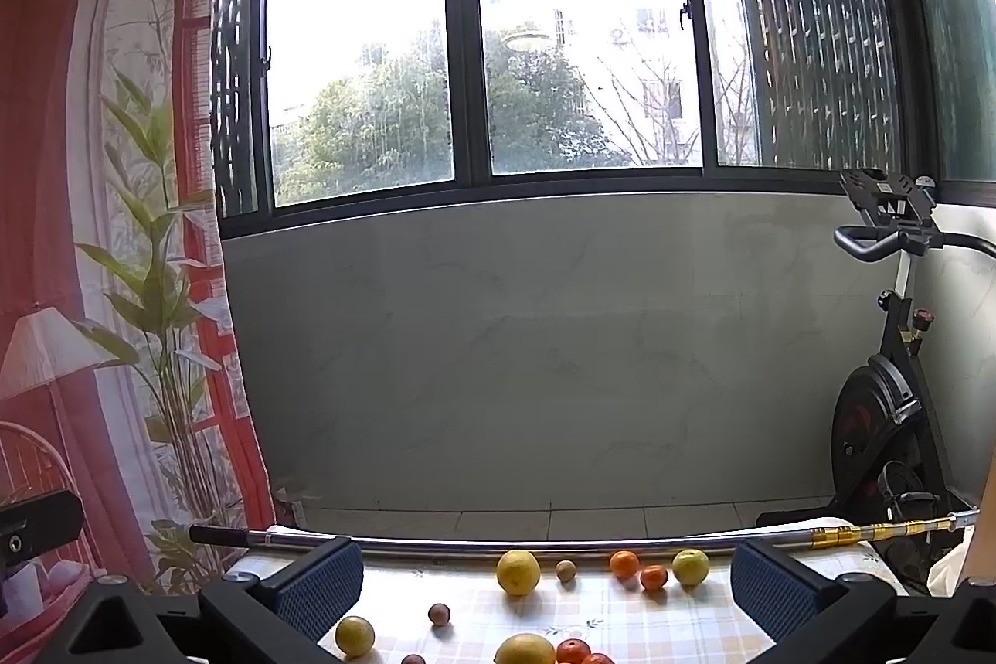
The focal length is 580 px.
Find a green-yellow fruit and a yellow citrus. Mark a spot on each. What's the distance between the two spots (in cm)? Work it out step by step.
Green-yellow fruit: pixel (690, 566), depth ≈ 67.9 cm
Yellow citrus: pixel (518, 571), depth ≈ 68.6 cm
Gap in the image plane ≈ 21.2 cm
Depth gap = 68.6 - 67.9 = 0.7 cm
Distance = √(gap in the image plane² + depth gap²) = √(21.2² + 0.7²) = 21.2 cm
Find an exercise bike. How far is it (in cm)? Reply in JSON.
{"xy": [886, 400], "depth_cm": 124.8}
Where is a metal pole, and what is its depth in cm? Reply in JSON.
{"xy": [548, 547], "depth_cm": 77.2}
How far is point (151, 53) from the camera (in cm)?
80.3
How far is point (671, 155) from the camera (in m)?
1.639
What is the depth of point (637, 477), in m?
1.815
